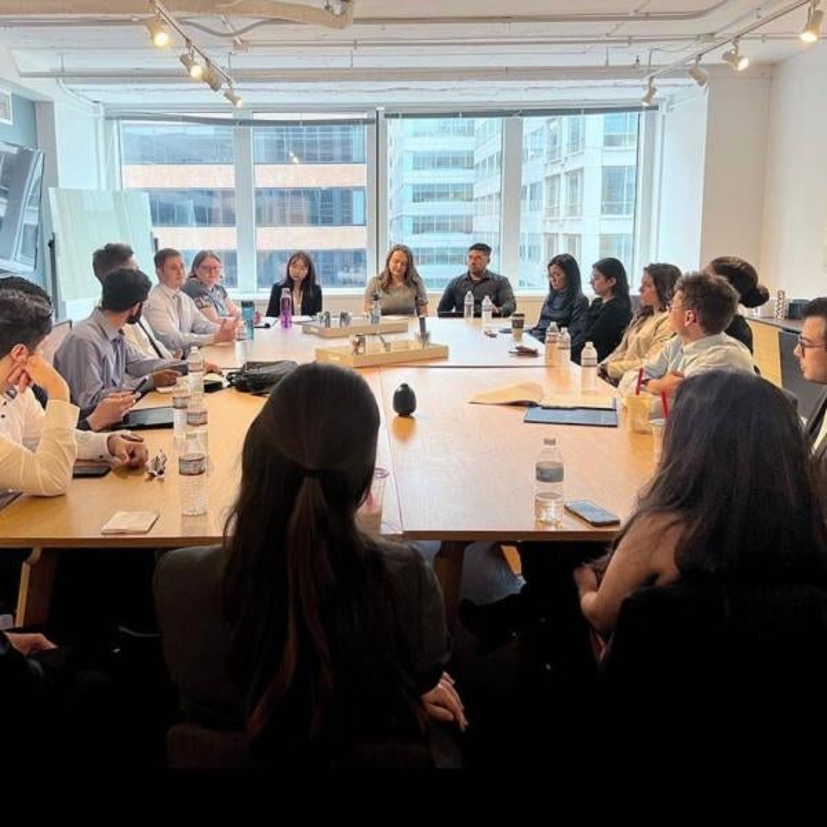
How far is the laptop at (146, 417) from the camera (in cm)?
301.0
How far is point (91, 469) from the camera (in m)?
2.432
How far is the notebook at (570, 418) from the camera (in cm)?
316.4
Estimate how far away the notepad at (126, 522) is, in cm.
203.1
